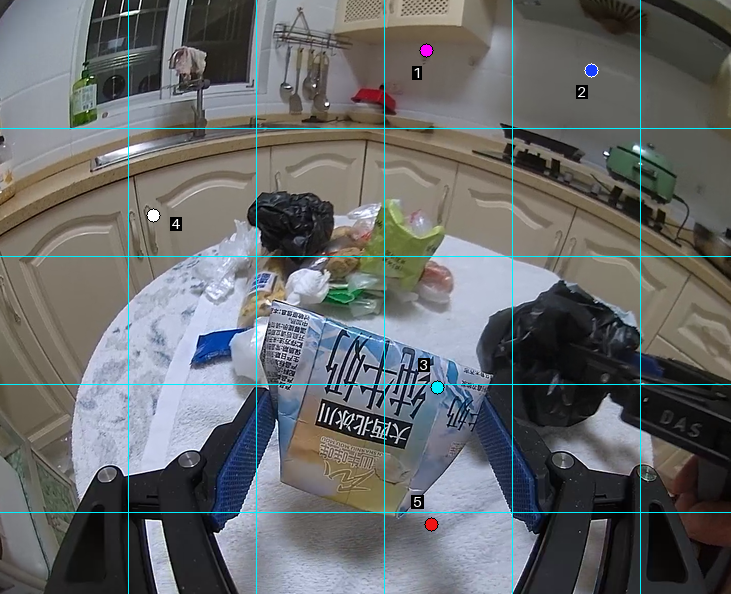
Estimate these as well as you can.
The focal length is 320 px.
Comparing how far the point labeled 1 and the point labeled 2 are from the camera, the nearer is the point labeled 2.
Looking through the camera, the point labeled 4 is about 729 mm away.
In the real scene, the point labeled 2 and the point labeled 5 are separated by 1606 mm, point to point.
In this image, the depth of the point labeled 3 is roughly 107 mm.
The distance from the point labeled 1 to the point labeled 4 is 1519 mm.
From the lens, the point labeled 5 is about 164 mm away.
